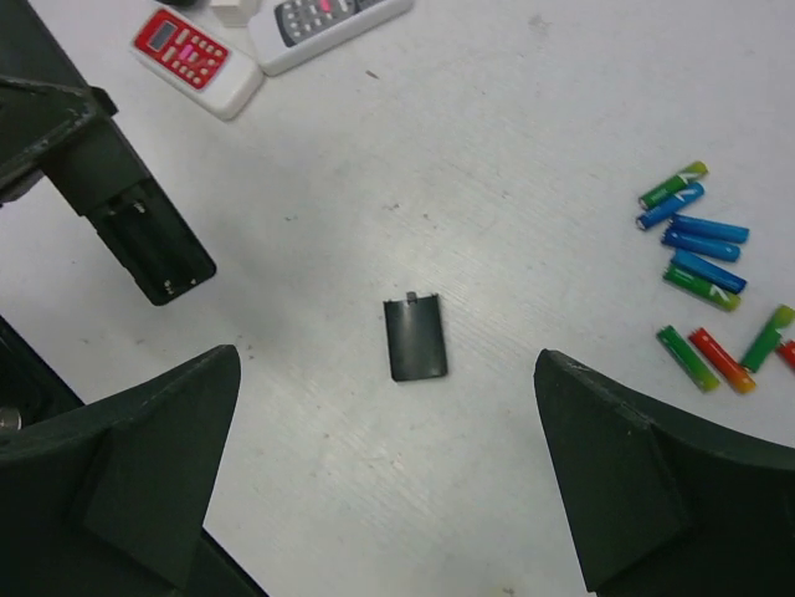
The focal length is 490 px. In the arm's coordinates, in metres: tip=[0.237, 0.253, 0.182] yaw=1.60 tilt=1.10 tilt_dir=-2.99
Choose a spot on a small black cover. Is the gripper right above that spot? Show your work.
Small black cover: pixel (413, 340)
Going straight down, the gripper lands at: (456, 384)
Gap right in the picture ~ -0.027 m
Gap up in the picture ~ 0.030 m
Picture right, in the arm's axes = (cos(yaw), sin(yaw)) = (cos(1.60), sin(1.60)) = (-0.029, 1.000)
Picture up, in the arm's axes = (-sin(yaw), cos(yaw)) = (-1.000, -0.029)
Move = gap right * picture right + gap up * picture up = -0.027 * (-0.029, 1.000) + 0.030 * (-1.000, -0.029) = (-0.029, -0.028) m
Goal = tip + move = (0.237, 0.253) + (-0.029, -0.028) = (0.208, 0.225) m
Distance to move = sqrt((-0.029)**2 + (-0.028)**2) = 0.040 m
Lined up (within 0.02 m)? 0.040 >= 0.02, so no
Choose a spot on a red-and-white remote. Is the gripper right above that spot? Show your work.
Red-and-white remote: pixel (194, 56)
Going straight down, the gripper lands at: (456, 384)
Gap right in the picture ~ -0.209 m
Gap up in the picture ~ 0.271 m
Picture right, in the arm's axes = (cos(yaw), sin(yaw)) = (cos(1.60), sin(1.60)) = (-0.029, 1.000)
Picture up, in the arm's axes = (-sin(yaw), cos(yaw)) = (-1.000, -0.029)
Move = gap right * picture right + gap up * picture up = -0.209 * (-0.029, 1.000) + 0.271 * (-1.000, -0.029) = (-0.265, -0.217) m
Goal = tip + move = (0.237, 0.253) + (-0.265, -0.217) = (-0.028, 0.036) m
Distance to move = sqrt((-0.265)**2 + (-0.217)**2) = 0.343 m
Lined up (within 0.02 m)? 0.343 >= 0.02, so no
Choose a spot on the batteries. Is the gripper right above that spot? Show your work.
Batteries: pixel (702, 266)
Going straight down, the gripper lands at: (456, 384)
Gap right in the picture ~ 0.153 m
Gap up in the picture ~ 0.069 m
Picture right, in the arm's axes = (cos(yaw), sin(yaw)) = (cos(1.60), sin(1.60)) = (-0.029, 1.000)
Picture up, in the arm's axes = (-sin(yaw), cos(yaw)) = (-1.000, -0.029)
Move = gap right * picture right + gap up * picture up = 0.153 * (-0.029, 1.000) + 0.069 * (-1.000, -0.029) = (-0.073, 0.151) m
Goal = tip + move = (0.237, 0.253) + (-0.073, 0.151) = (0.164, 0.404) m
Distance to move = sqrt((-0.073)**2 + 0.151**2) = 0.168 m
Lined up (within 0.02 m)? 0.168 >= 0.02, so no
